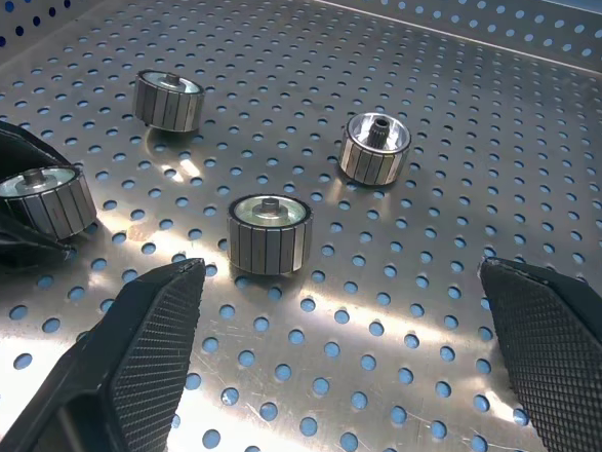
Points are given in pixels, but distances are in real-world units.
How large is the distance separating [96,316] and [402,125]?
18.2 cm

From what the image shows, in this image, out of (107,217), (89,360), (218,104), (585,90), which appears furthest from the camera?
(585,90)

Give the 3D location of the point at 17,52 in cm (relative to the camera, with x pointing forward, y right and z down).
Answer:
(27.1, -19.4, -11.9)

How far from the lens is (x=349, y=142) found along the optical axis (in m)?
0.22

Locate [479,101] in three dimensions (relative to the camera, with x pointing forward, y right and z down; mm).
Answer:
(313, 138, -97)

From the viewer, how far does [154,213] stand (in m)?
0.20

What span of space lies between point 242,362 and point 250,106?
17.2 centimetres

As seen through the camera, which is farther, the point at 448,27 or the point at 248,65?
the point at 448,27

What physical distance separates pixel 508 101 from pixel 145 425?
1.126ft

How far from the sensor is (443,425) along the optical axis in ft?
0.52

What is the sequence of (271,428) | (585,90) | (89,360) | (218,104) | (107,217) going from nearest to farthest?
(89,360), (271,428), (107,217), (218,104), (585,90)

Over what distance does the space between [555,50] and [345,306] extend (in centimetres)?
34.3

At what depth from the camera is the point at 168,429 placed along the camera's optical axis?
0.07 meters

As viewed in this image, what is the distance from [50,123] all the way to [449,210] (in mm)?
240

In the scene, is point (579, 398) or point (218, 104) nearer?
point (579, 398)

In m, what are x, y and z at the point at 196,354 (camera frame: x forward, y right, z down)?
(0.161, -0.042, 0.051)

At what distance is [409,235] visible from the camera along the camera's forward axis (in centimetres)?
21.6

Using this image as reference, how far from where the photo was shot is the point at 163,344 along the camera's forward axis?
73mm

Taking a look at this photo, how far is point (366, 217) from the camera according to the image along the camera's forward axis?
0.22 m

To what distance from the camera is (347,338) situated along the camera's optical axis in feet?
0.57

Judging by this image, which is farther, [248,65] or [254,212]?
[248,65]

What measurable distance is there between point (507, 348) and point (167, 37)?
0.32 m

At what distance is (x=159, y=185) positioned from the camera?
0.712 ft
